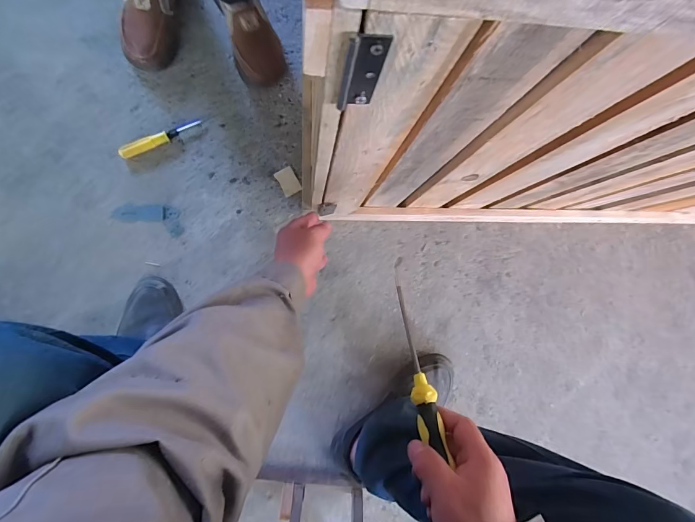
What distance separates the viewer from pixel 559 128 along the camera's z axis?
13.85 inches

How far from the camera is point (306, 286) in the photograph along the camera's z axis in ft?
1.556

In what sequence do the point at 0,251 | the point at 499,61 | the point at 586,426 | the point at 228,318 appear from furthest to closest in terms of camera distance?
the point at 586,426, the point at 0,251, the point at 228,318, the point at 499,61

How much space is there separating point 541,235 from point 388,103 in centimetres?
62.2

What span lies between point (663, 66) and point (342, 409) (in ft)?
2.107

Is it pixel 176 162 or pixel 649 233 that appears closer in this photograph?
pixel 176 162

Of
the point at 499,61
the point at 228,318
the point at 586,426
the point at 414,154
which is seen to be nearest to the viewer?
the point at 499,61

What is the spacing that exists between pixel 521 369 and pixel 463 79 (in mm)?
654

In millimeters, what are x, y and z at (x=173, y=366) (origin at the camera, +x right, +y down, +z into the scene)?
(-130, 79, 275)

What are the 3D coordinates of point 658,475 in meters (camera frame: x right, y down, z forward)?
(0.625, 0.431, 0.740)

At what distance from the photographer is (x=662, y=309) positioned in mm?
795

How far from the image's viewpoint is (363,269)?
726 mm

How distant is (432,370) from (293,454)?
29.5 cm

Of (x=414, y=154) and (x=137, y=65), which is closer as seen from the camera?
(x=414, y=154)

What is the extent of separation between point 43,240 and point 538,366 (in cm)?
98.2

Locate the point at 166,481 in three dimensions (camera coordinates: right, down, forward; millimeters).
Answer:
(-109, 133, 222)

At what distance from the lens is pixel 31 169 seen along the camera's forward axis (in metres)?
0.686

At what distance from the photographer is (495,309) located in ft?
2.472

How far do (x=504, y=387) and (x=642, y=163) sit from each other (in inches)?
18.57

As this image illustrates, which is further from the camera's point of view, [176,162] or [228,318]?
[176,162]

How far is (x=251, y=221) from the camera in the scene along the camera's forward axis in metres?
0.717

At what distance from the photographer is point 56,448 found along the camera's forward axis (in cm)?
20.8

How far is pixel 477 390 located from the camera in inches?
28.91
